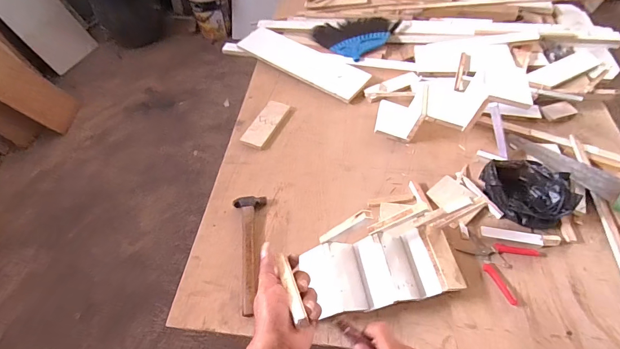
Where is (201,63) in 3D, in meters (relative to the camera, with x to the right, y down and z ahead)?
(-0.737, -0.752, 2.265)

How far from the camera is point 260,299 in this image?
41.3 cm

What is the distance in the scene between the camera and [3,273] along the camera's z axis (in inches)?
57.17

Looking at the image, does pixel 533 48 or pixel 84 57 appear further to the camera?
pixel 84 57

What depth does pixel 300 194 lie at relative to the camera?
927 millimetres

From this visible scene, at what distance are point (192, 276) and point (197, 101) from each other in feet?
5.09

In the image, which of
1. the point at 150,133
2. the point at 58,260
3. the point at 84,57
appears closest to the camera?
the point at 58,260

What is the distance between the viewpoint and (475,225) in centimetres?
84.2

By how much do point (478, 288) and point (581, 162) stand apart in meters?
0.49

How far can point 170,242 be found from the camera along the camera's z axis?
5.061 feet

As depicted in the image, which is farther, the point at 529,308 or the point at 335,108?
the point at 335,108

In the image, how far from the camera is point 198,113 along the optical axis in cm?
206.1

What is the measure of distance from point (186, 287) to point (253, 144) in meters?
0.44

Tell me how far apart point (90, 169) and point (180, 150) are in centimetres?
47.9

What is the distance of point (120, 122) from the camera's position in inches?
78.32

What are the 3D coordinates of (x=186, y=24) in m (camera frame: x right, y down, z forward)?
(-0.918, -1.115, 2.486)

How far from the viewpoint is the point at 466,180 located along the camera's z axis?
905mm

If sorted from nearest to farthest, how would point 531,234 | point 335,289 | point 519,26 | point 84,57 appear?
1. point 335,289
2. point 531,234
3. point 519,26
4. point 84,57

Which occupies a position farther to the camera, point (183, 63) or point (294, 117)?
point (183, 63)

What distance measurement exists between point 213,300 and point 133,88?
6.081ft

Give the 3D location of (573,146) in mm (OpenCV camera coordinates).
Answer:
(739, -78, 935)

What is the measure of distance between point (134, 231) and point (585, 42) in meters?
2.03

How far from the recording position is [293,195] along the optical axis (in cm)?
92.5
